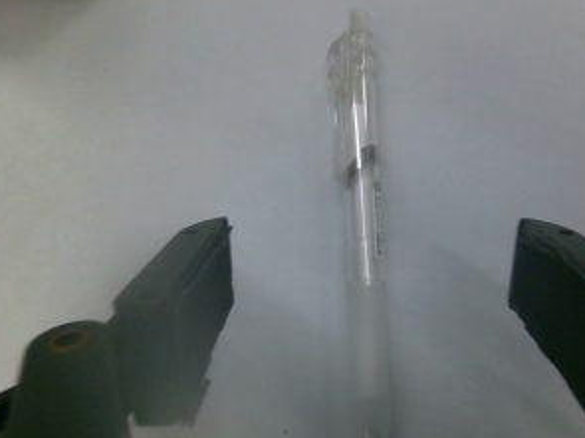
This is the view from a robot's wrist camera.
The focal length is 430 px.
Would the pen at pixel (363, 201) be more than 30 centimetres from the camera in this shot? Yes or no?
No

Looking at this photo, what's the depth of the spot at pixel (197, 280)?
8 centimetres

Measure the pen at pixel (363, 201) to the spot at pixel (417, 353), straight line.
5 centimetres

